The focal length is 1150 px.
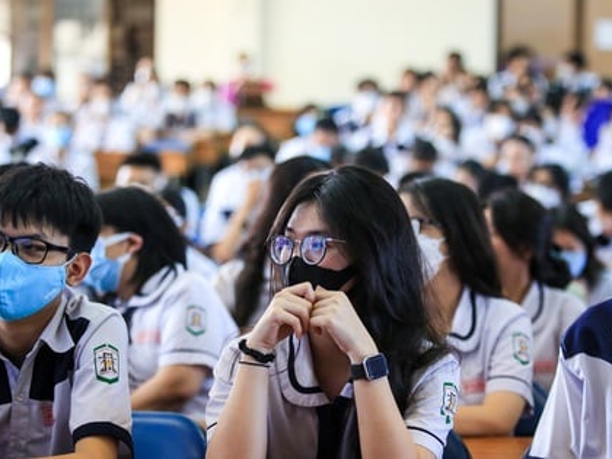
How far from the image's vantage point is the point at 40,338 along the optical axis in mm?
2388

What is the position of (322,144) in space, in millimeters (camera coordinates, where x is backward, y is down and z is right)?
(-8687, -640, 127)

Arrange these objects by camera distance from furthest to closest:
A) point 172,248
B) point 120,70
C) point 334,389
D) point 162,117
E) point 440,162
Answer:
point 120,70
point 162,117
point 440,162
point 172,248
point 334,389

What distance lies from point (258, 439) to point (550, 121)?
11.1 metres

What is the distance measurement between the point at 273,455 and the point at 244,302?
1346 millimetres

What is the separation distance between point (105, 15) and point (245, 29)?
2667 millimetres

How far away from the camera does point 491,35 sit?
1631cm

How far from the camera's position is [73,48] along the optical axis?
1716 cm

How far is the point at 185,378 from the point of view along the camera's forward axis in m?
3.18

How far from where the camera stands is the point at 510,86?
14.2 meters

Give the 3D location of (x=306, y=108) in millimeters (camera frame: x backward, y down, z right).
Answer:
(-13383, -1412, 9)

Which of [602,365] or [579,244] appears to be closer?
[602,365]

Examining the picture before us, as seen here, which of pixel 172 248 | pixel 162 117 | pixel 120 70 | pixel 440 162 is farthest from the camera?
pixel 120 70

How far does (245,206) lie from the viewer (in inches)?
287

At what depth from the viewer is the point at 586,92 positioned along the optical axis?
560 inches

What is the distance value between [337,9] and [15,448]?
1438 centimetres

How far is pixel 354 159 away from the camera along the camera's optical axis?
6.21 metres

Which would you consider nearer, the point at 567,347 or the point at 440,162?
the point at 567,347

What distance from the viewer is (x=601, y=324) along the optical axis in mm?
2305

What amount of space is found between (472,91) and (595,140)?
1.47 m

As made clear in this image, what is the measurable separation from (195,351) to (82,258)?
2.66 ft

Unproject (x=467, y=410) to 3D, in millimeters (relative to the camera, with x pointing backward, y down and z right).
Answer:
(-2891, 456, 406)

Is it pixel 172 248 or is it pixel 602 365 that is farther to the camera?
pixel 172 248
